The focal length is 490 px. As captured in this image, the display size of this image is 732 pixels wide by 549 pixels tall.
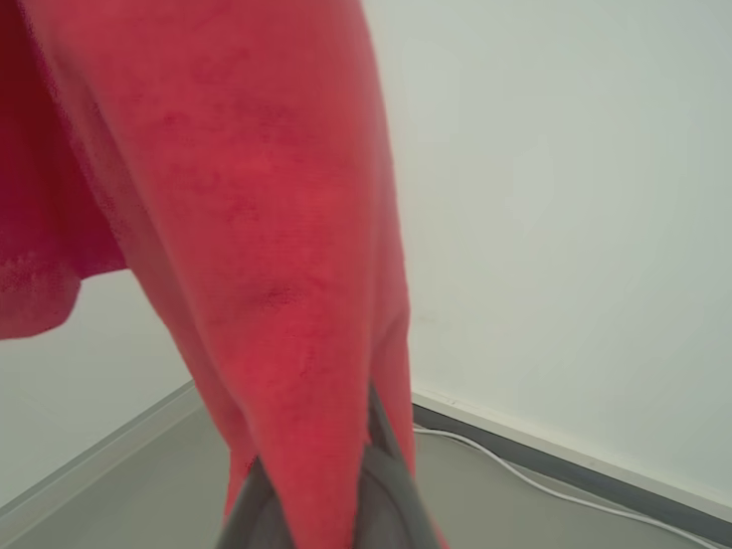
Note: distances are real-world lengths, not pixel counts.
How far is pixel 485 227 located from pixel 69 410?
2.063 feet

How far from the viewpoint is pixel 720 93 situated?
1.528 ft

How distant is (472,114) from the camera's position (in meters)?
0.60

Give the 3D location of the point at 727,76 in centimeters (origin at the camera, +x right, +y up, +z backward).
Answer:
(30.4, 16.6, -45.9)

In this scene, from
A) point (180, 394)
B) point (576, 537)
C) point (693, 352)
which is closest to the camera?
point (693, 352)

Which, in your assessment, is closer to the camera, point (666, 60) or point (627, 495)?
point (666, 60)

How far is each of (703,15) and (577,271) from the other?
258 millimetres

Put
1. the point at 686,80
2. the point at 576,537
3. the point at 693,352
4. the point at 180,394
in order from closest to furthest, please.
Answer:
1. the point at 686,80
2. the point at 693,352
3. the point at 576,537
4. the point at 180,394

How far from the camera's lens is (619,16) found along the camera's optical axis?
19.30 inches

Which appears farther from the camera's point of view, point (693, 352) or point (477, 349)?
point (477, 349)

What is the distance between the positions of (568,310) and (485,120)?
246 millimetres

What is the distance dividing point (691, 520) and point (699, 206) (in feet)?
1.30

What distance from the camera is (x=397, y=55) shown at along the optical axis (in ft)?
2.06

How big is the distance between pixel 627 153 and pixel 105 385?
0.73 metres

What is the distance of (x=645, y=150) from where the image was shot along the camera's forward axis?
515 millimetres

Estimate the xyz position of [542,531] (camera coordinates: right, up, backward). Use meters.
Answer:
(0.243, -0.353, -0.658)

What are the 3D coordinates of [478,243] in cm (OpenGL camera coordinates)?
(14.4, 3.9, -66.2)

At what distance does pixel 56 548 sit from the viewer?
57.2 cm

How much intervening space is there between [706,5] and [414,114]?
0.30 meters

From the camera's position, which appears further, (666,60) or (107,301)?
(107,301)

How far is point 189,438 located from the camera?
73.7 cm

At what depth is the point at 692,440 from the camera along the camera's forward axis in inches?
23.10

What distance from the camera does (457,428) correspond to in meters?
0.80
